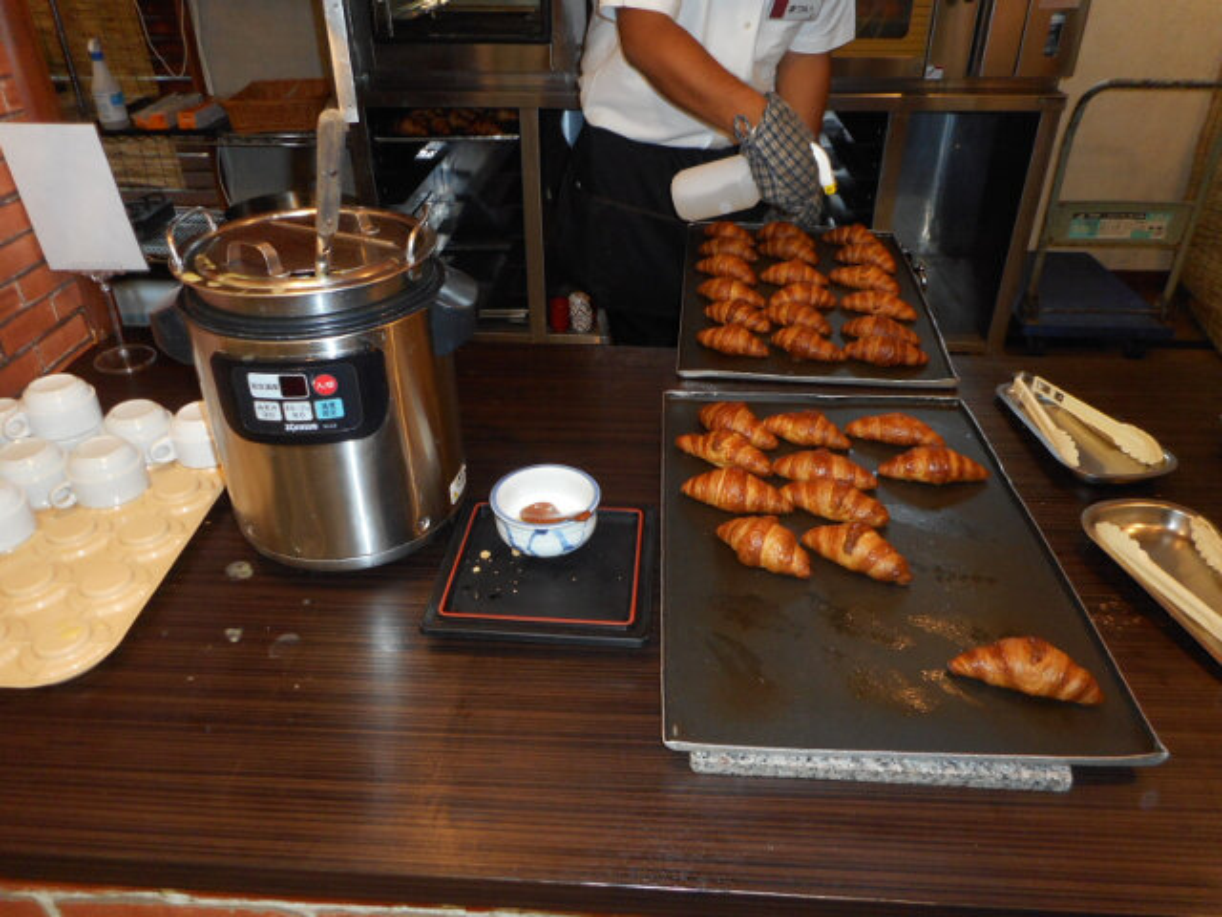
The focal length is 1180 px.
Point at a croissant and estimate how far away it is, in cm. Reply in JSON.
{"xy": [1030, 669], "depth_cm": 107.0}
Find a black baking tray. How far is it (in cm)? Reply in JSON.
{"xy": [871, 627], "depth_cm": 115.2}
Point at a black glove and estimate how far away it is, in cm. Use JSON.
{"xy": [783, 161], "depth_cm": 170.6}
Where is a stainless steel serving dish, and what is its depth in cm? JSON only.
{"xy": [1089, 447], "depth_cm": 141.2}
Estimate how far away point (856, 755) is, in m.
1.031
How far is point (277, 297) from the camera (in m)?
1.058
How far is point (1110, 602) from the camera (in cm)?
120.1
